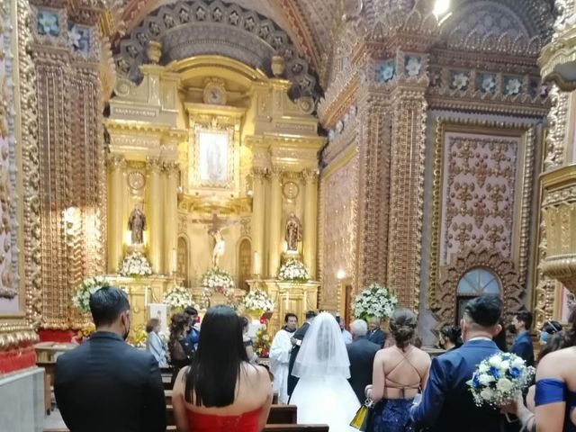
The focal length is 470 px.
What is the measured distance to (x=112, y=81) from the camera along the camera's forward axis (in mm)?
13297

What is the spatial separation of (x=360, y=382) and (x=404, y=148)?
6.44m

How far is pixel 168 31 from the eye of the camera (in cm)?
1566

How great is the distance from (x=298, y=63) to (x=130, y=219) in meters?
7.87

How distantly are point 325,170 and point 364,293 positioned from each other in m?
7.09

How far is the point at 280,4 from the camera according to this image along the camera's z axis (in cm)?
1602

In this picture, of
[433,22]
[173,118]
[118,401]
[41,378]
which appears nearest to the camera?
[118,401]

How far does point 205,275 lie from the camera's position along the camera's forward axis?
15695 mm

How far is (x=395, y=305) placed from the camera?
995 centimetres

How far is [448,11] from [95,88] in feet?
25.9

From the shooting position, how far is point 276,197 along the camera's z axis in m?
16.2

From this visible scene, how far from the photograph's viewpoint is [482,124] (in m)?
10.7

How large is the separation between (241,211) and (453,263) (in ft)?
27.8

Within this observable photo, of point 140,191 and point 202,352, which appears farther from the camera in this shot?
point 140,191

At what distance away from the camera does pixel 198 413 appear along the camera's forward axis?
90.3 inches

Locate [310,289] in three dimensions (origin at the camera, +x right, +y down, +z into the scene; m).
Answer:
(0.77, 2.47, 15.88)

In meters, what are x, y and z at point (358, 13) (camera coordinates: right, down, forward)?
(1.73, -4.94, 11.54)

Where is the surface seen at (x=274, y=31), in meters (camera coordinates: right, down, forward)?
(-0.46, -6.45, 16.55)

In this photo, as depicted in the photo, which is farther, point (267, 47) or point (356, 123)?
point (267, 47)

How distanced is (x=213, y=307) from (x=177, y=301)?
11.3m

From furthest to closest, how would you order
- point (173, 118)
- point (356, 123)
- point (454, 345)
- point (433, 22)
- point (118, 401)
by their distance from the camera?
point (173, 118) > point (356, 123) > point (433, 22) > point (454, 345) > point (118, 401)

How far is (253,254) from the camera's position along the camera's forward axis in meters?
16.1

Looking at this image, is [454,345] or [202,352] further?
[454,345]
